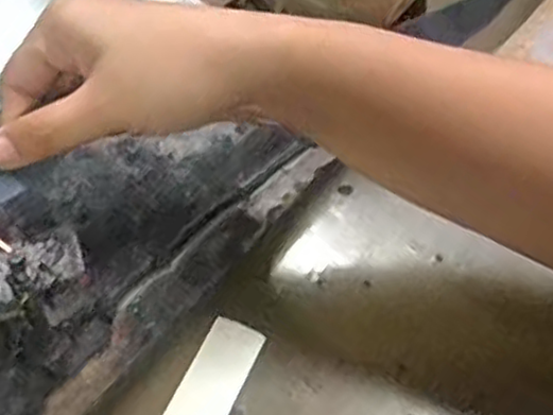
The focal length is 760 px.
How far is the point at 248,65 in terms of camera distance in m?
0.275

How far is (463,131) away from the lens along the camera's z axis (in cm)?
28.0

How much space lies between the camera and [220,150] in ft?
1.242

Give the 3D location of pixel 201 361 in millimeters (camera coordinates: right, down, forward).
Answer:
(-34, 70, 348)

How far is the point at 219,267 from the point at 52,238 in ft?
0.276

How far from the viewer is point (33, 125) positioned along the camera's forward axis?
0.927ft

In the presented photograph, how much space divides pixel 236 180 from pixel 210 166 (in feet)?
0.050

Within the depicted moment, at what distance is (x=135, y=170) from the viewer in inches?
14.65

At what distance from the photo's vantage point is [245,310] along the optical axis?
356 millimetres

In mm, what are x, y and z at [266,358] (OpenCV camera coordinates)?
(-4, 70, 353)

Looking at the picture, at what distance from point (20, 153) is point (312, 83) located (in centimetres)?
11.5

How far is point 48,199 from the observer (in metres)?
0.360

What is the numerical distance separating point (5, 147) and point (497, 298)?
24.2 cm

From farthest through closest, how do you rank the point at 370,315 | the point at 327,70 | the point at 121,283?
the point at 370,315 → the point at 121,283 → the point at 327,70

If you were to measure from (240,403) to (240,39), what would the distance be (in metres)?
0.163

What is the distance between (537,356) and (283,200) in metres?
0.143

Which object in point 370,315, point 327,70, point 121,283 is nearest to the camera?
point 327,70

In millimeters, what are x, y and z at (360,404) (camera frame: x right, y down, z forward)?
(38, 88, 342)

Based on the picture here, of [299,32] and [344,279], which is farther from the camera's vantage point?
[344,279]

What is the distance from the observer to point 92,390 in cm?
31.0

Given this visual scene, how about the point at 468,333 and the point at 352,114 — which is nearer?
the point at 352,114

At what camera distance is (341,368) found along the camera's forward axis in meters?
0.352

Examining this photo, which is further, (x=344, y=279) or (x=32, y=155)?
(x=344, y=279)
